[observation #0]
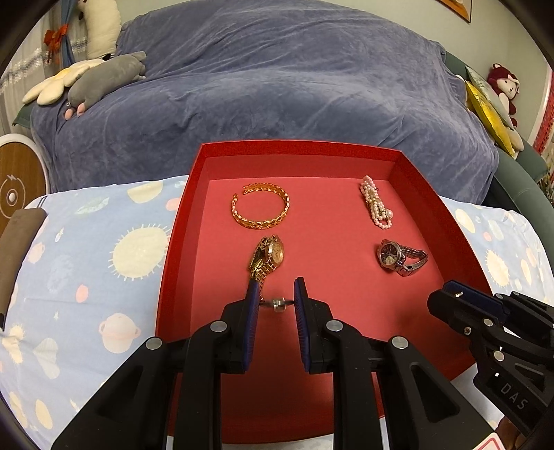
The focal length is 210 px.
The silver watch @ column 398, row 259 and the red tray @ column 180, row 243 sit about 0.175 m from each other.
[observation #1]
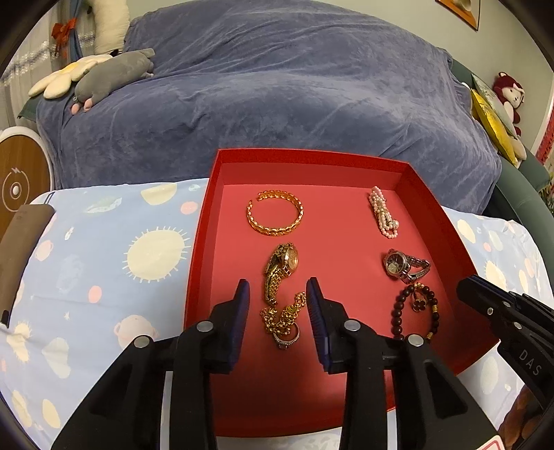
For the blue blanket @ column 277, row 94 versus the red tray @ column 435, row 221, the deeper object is the blue blanket.
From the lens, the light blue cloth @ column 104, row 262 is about 0.163 m away.
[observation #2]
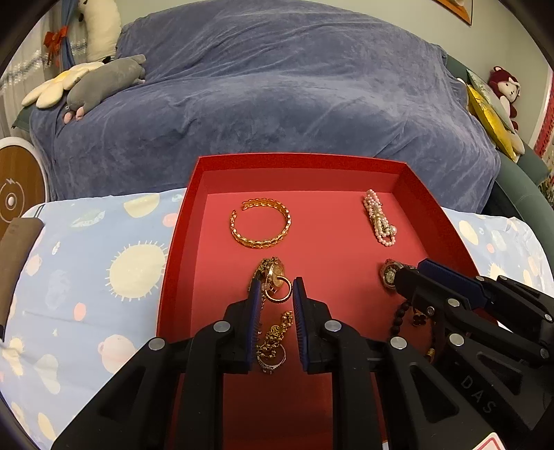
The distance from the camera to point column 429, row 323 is 0.145 m.
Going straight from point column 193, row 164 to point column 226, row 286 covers 0.564 m.
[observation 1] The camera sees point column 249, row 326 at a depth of 0.149 m.
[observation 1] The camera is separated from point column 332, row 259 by 0.195 m.
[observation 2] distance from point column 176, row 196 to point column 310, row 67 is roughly 0.856 m
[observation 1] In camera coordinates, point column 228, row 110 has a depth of 0.539 m.
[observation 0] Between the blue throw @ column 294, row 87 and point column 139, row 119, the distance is 0.503 m.
